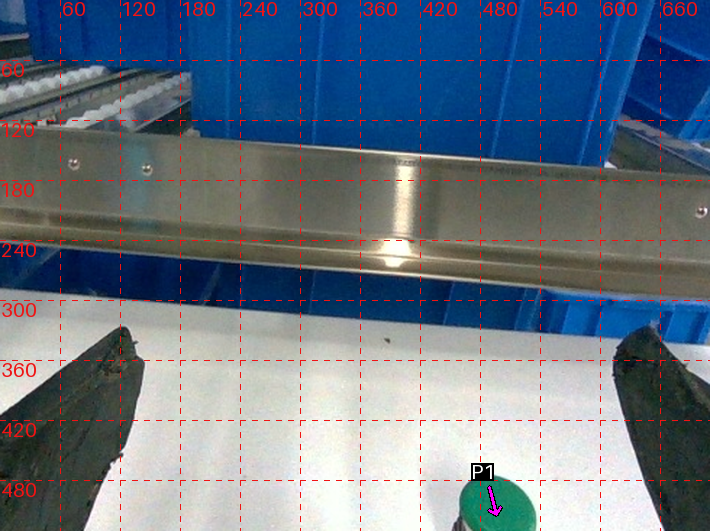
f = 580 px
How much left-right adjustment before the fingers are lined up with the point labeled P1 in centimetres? Right 7.3cm.
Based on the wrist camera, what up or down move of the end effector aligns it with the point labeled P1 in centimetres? Down 20.0cm.
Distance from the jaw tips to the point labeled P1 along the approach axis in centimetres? 9.9cm.
